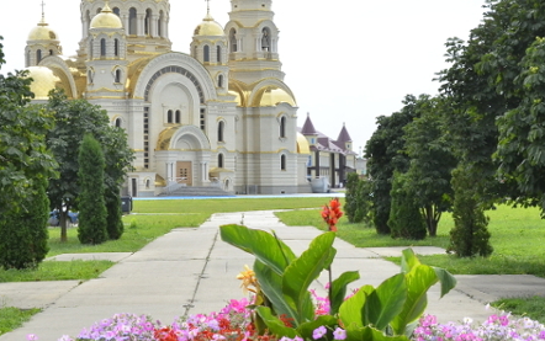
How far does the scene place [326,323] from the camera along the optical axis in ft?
17.1

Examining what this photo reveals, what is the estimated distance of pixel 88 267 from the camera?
1664cm

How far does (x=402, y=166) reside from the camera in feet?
88.4

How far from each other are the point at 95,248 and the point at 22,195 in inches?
427

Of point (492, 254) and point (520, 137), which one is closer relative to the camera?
point (520, 137)

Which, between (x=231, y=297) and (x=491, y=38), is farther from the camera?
(x=491, y=38)

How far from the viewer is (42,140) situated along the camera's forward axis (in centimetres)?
1321

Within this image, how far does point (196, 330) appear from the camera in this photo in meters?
5.74

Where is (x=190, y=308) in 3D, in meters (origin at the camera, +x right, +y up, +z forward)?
(-0.88, -1.49, 10.68)

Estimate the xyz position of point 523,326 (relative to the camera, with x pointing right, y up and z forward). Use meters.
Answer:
(1.51, -0.94, 6.03)

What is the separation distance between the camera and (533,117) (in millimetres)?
12472

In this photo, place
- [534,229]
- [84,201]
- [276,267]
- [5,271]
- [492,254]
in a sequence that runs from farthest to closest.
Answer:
[534,229] → [84,201] → [492,254] → [5,271] → [276,267]

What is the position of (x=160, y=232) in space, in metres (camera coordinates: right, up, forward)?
(-3.37, -1.86, 29.92)

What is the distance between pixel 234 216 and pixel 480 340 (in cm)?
3701

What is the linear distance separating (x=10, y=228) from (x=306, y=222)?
2092 centimetres

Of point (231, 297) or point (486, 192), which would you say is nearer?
point (231, 297)

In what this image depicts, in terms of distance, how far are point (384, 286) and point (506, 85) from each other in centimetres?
930

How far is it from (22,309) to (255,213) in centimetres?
3647

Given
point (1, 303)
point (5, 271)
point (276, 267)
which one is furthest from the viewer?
point (5, 271)

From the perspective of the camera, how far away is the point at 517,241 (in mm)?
24464

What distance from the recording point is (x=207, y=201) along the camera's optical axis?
6946 centimetres

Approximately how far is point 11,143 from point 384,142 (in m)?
17.0

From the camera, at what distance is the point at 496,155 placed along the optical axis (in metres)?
13.5
